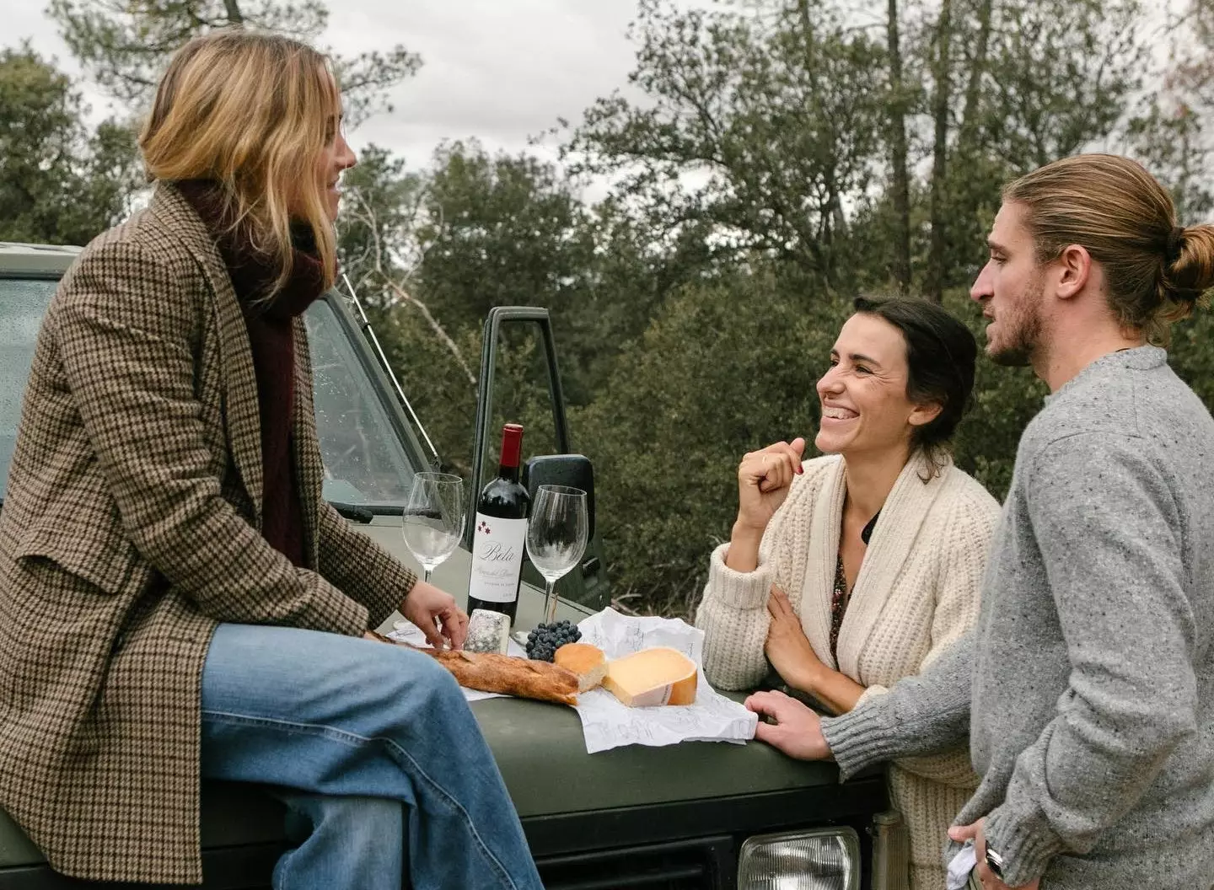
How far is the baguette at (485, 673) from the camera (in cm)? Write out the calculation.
Edge pixels: (412, 648), (575, 675)
Physical size: about 30.2 cm
Apparent size = sqrt((575 - 412)^2 + (675 - 648)^2) = 165 px
Focal length: about 1300 px
Distance from the camera = focal length * physical size / apparent size = 1300 * 30.2 / 165 = 237.9 cm
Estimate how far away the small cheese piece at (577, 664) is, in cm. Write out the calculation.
Edge pixels: (553, 662), (607, 662)
Physical size: about 10.5 cm
Apparent size = 607 - 553 = 54 px
Distance from the camera = focal length * physical size / apparent size = 1300 * 10.5 / 54 = 252.8 cm
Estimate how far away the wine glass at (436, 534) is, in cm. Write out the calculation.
Edge pixels: (433, 471), (429, 582)
Physical size: about 23.3 cm
Apparent size = sqrt((433 - 429)^2 + (582 - 471)^2) = 111 px
Distance from the camera = focal length * physical size / apparent size = 1300 * 23.3 / 111 = 272.9 cm
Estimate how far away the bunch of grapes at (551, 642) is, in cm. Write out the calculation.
Edge pixels: (528, 658), (571, 622)
Physical size: about 11.2 cm
Apparent size = sqrt((571 - 528)^2 + (658 - 622)^2) = 56 px
Distance from the camera = focal length * physical size / apparent size = 1300 * 11.2 / 56 = 260.0 cm
